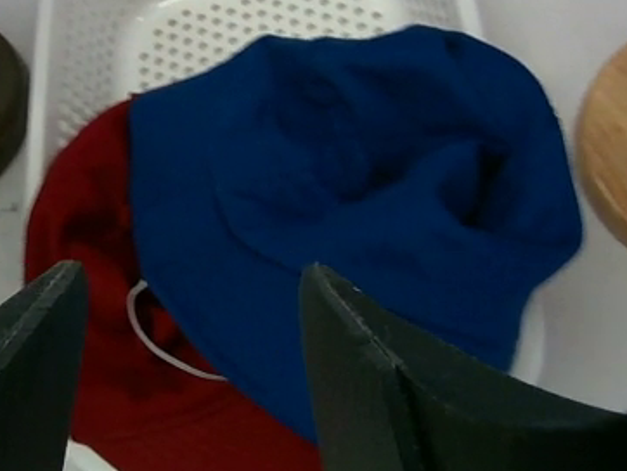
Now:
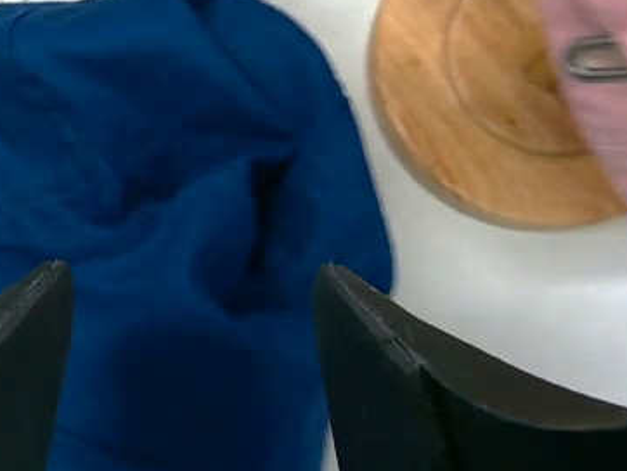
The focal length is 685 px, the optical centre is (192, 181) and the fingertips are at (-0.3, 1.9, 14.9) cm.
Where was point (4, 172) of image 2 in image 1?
[278, 153]
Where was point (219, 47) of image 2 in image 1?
[463, 74]
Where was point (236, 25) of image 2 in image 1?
[478, 61]
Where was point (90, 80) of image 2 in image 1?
[365, 85]
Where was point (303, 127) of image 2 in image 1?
[519, 138]
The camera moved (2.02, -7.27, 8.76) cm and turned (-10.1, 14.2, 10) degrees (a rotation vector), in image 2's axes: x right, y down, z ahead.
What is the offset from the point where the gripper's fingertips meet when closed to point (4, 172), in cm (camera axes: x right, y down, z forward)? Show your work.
Same point in image 1: (278, 153)
Lens distortion: small
With the camera's turn undone = (278, 153) rotated by (10.1, -14.2, -10) degrees = (91, 30)
Shift in y = 30 - 172 = -142 px
Pixels from centre = 30 - 181 = -151 px
Depth = (focal length * move down - pixels from centre * move ahead) / shift = (685 * (-7.27) - (-151) * 8.76) / (-142) = (-4979.95 - (-1322.76)) / (-142) = -3657.19 / (-142) = 25.8 cm
Right of the camera = (x - centre x) * depth / focal length = (4 - 192) * 25.8 / 685 = -7.1 cm
Down from the camera = (y - centre y) * depth / focal length = (172 - 181) * 25.8 / 685 = -0.3 cm
Offset = (right, down, depth) - fingertips = (-7.1, -0.3, 25.8) - (-0.3, 1.9, 14.9) = (-6.8, -2.2, 10.9) cm
Between the fingers? no
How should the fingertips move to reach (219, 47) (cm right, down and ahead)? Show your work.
Same point in image 1: (463, 74)
Lens distortion: small
With the camera's turn undone = (463, 74) rotated by (10.1, -14.2, -10) degrees = (257, -75)
Shift in y = -75 - 47 = -122 px
Pixels from centre = -75 - 181 = -256 px
Depth = (focal length * move down - pixels from centre * move ahead) / shift = (685 * (-7.27) - (-256) * 8.76) / (-122) = (-4979.95 - (-2242.56)) / (-122) = -2737.39 / (-122) = 22.4 cm
Right of the camera = (x - centre x) * depth / focal length = (219 - 192) * 22.4 / 685 = 0.9 cm
Down from the camera = (y - centre y) * depth / focal length = (47 - 181) * 22.4 / 685 = -4.4 cm
Offset = (right, down, depth) - fingertips = (0.9, -4.4, 22.4) - (-0.3, 1.9, 14.9) = (1.2, -6.3, 7.5) cm
Between the fingers? no
